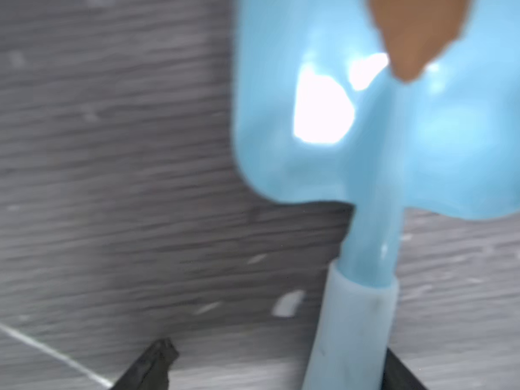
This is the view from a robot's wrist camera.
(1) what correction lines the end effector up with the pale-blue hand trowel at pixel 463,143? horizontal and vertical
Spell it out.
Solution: Two inches to the right, three inches up
